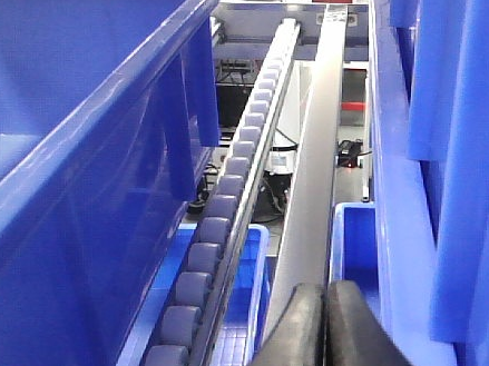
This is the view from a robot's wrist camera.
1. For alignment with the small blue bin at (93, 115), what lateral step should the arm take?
It's 11.6 centimeters left.
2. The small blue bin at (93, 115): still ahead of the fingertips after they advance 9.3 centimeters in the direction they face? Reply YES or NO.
YES.
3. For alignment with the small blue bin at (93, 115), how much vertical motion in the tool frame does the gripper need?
Estimate: 0.4 centimeters up.
